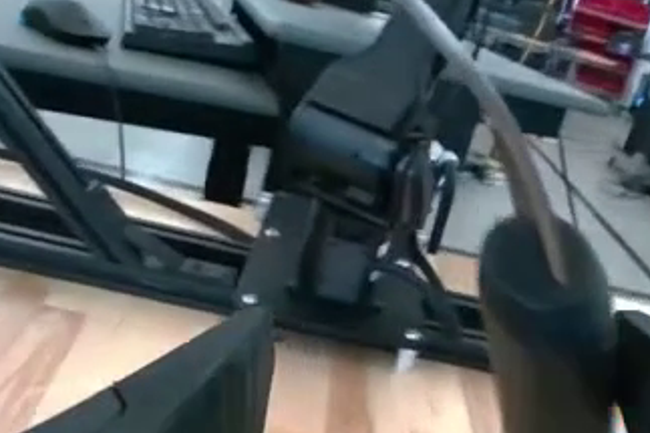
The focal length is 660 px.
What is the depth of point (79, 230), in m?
0.410
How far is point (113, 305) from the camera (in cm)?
40.9
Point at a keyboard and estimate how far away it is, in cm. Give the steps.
Location: (178, 27)
Endpoints: (124, 16), (244, 31)
Apparent span = √((244 - 124)² + (31 - 16)²) = 121 px
Actual span ≈ 14.6 cm
Distance from the camera = focal length · actual span / apparent span = 660 · 14.6 / 121 = 79.6 cm
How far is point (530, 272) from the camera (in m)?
0.095
